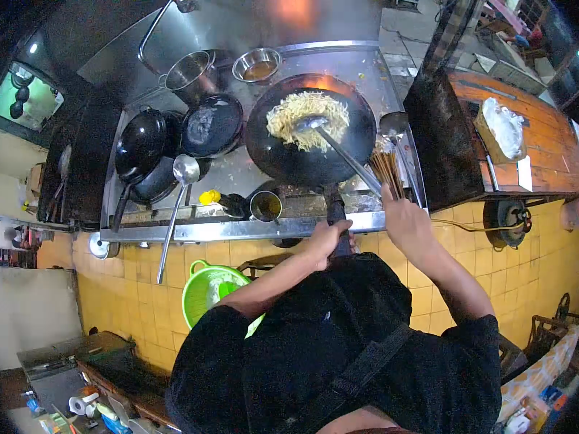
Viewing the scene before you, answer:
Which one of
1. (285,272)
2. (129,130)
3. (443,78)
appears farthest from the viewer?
(129,130)

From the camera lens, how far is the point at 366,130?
68.5cm

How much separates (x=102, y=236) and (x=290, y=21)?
1499mm

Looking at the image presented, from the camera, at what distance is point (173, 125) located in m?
0.779

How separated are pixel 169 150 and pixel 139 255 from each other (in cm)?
120.3

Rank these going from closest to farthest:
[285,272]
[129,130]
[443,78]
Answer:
[285,272] → [443,78] → [129,130]

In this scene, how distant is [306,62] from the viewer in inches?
31.51

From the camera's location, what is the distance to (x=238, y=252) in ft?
4.660

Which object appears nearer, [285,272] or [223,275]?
[285,272]

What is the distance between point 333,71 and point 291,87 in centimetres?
29.8

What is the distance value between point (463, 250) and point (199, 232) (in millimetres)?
1779

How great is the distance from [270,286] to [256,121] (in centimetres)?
52.5

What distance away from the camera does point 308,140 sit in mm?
666

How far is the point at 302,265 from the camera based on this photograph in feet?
1.287

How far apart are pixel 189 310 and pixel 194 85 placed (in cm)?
97.3

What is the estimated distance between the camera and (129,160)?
0.797 meters

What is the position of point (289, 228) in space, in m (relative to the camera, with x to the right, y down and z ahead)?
(-0.001, 0.037, 0.698)

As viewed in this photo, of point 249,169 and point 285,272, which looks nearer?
point 285,272

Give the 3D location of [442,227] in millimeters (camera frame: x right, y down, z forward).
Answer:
(1000, 69, 1207)

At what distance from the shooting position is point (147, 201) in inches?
32.03

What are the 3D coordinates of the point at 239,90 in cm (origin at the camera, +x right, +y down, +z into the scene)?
(-21.1, -54.8, 83.9)

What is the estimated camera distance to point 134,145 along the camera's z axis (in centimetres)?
79.5

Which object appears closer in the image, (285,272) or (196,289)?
(285,272)
